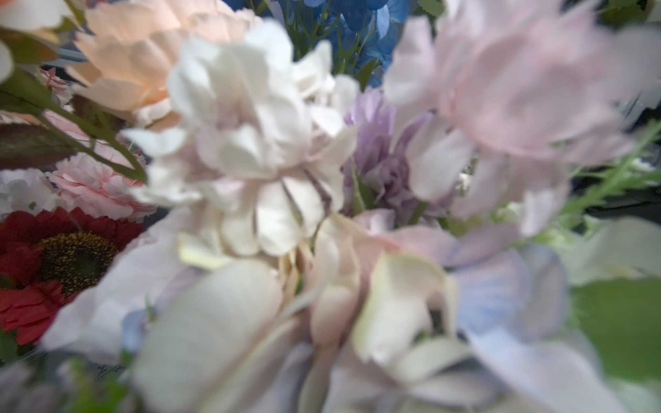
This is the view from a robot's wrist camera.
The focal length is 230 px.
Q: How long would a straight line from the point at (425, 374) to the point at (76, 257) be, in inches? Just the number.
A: 9.2
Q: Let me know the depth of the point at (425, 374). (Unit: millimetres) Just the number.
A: 52
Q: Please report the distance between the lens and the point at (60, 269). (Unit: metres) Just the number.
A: 0.155
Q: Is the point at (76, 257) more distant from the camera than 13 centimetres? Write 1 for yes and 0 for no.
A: 1
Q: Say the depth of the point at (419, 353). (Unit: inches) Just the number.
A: 2.1
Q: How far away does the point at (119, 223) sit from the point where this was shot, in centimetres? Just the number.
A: 19.4
